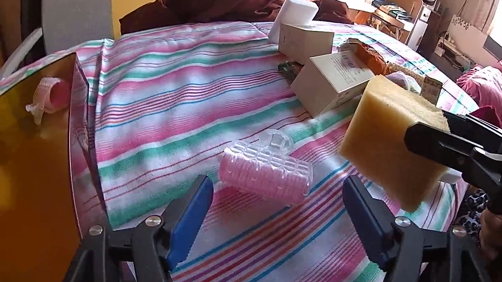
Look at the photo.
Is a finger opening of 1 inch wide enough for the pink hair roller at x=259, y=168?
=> no
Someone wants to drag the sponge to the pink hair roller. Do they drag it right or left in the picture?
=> left
